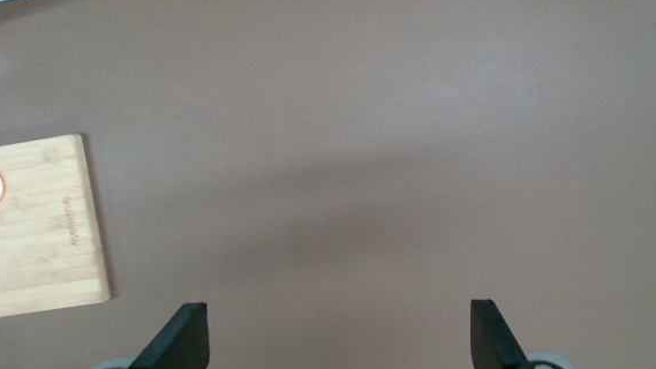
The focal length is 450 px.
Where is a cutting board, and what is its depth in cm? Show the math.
Location: (50, 249)
Endpoints: (29, 141), (54, 308)
Span in the image = √((54 - 29)² + (308 - 141)²) = 169 px
True span ≈ 23.6 cm
Distance = focal length · true span / span in the image = 450 · 23.6 / 169 = 62.8 cm
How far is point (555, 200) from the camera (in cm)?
57.7
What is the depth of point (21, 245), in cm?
61.9
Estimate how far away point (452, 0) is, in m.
0.575
